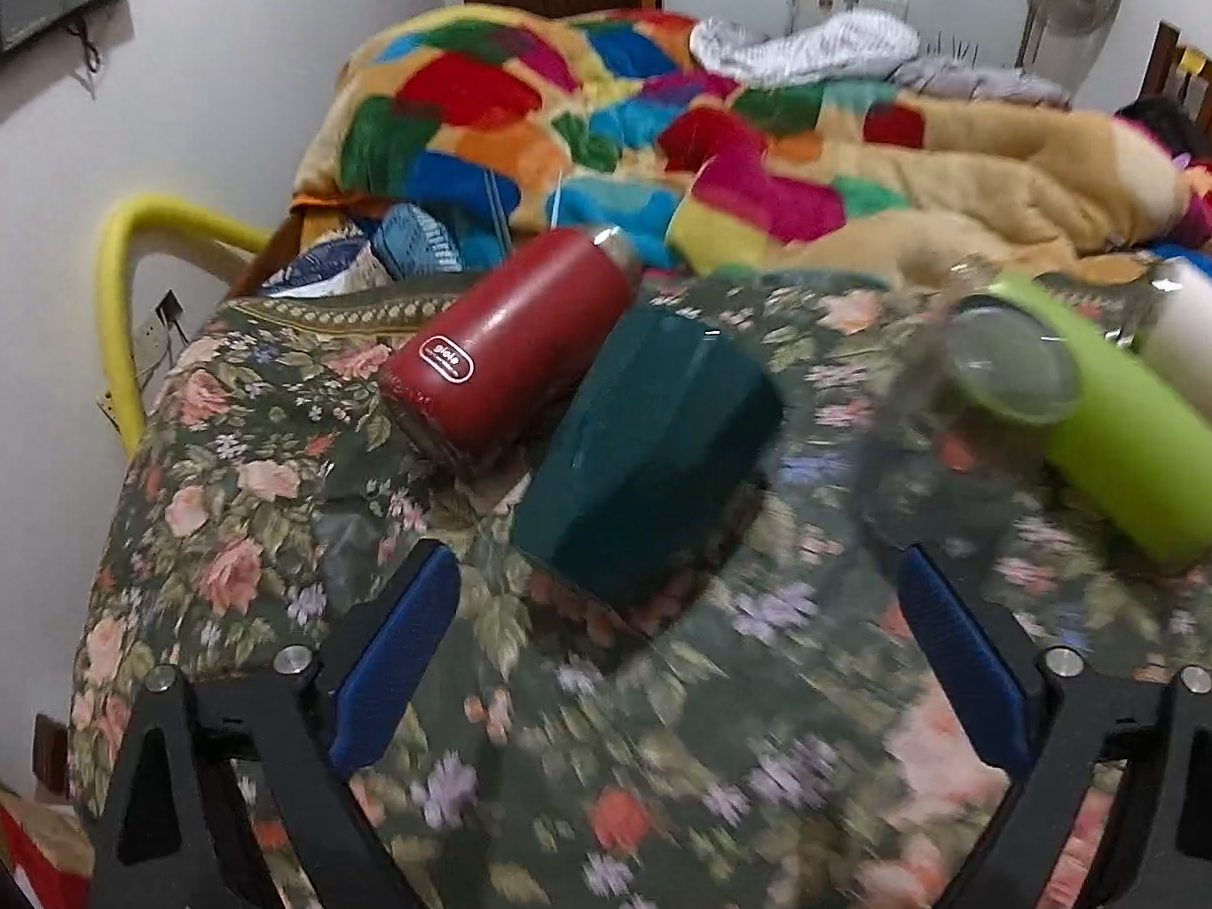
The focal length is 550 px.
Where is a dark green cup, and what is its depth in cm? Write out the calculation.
Position in the image: (650, 453)
Opposite edges: (580, 594), (728, 335)
Span in the image = sqrt((728 - 580)^2 + (594 - 335)^2) = 298 px
Real span: about 8.7 cm
Depth = focal length * real span / span in the image = 550 * 8.7 / 298 = 16.1 cm
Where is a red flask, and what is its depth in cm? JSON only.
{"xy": [508, 346], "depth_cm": 19.6}
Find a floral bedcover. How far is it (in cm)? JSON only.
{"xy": [233, 497], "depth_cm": 23.6}
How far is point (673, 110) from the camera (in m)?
0.622
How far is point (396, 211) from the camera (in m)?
0.472
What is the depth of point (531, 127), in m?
0.525
